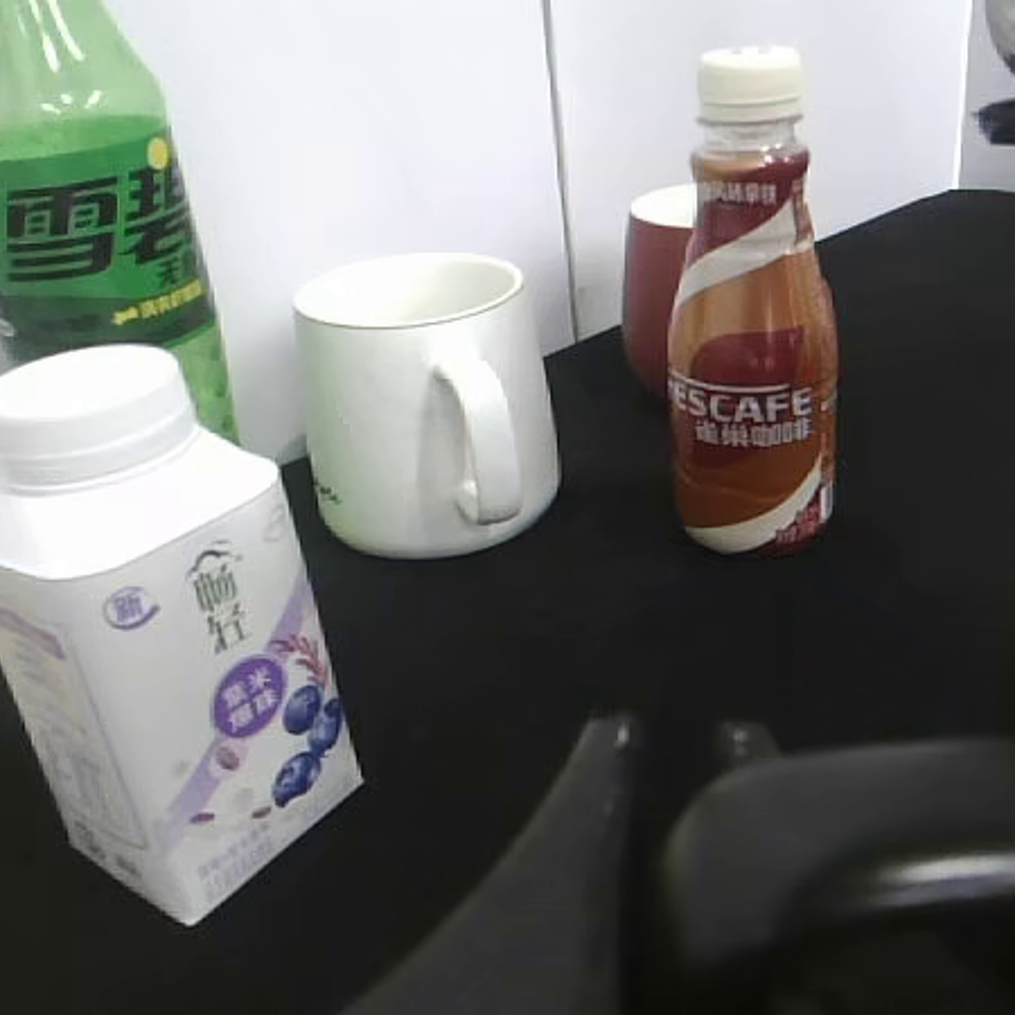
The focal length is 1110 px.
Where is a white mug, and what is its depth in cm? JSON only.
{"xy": [413, 395], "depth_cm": 37.0}
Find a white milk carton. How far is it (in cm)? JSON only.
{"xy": [143, 623], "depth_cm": 22.5}
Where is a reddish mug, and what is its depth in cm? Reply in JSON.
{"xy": [655, 269], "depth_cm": 48.3}
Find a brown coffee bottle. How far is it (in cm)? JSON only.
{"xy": [754, 337], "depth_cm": 35.0}
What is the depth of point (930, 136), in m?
0.774
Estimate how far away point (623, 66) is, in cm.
55.1
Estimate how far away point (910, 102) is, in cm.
74.4
